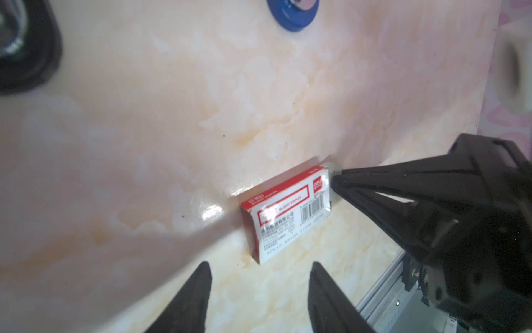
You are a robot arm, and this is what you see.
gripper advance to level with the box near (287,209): 38 millimetres
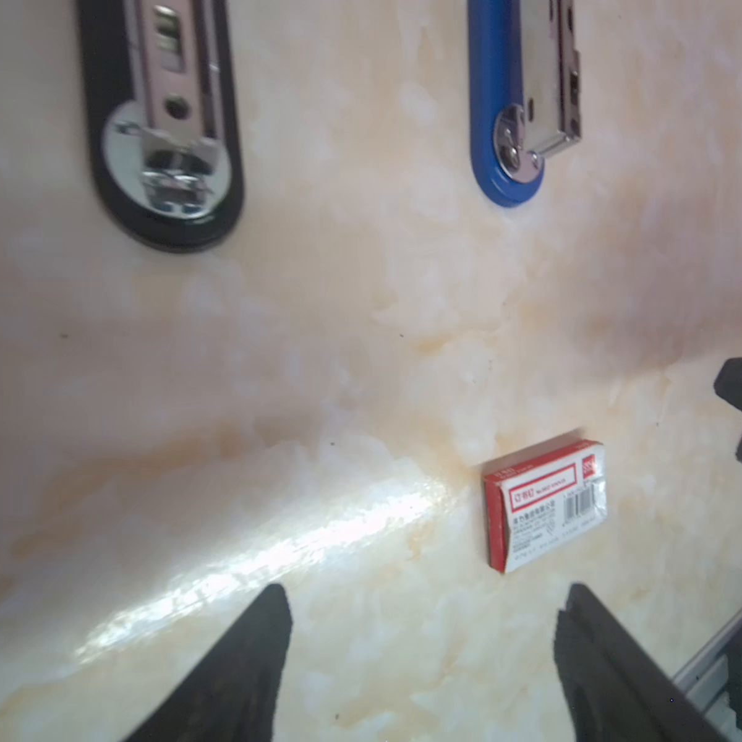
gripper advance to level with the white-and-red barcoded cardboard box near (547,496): 84 millimetres
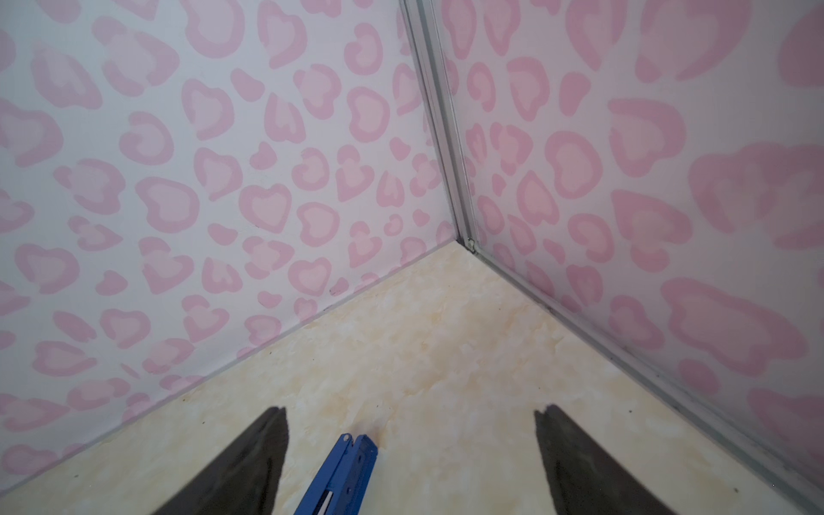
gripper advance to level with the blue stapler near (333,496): 83 millimetres
